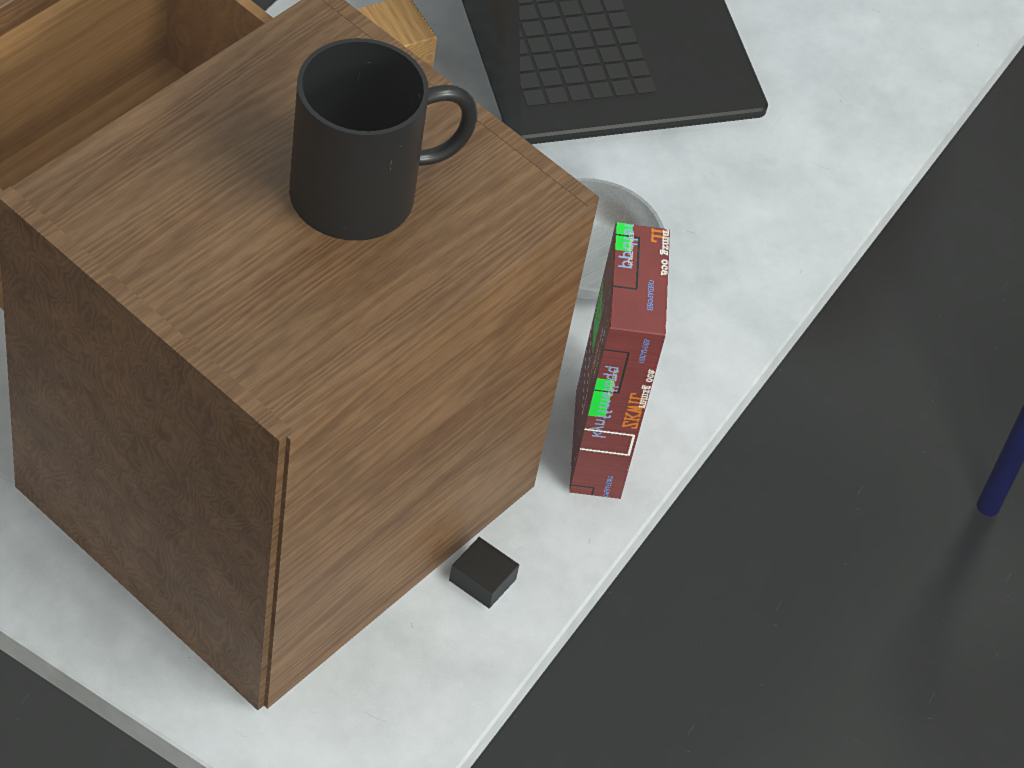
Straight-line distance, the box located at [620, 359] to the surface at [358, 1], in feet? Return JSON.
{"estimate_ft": 1.8}
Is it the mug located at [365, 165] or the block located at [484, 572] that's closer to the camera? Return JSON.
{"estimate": "mug"}
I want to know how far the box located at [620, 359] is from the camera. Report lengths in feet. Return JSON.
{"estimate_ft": 5.6}
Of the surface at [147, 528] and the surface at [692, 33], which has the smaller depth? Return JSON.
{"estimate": "surface at [147, 528]"}
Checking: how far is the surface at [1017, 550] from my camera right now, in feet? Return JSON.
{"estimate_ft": 9.7}
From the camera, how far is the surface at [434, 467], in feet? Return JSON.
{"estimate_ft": 5.5}
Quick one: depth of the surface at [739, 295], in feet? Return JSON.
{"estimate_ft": 6.5}
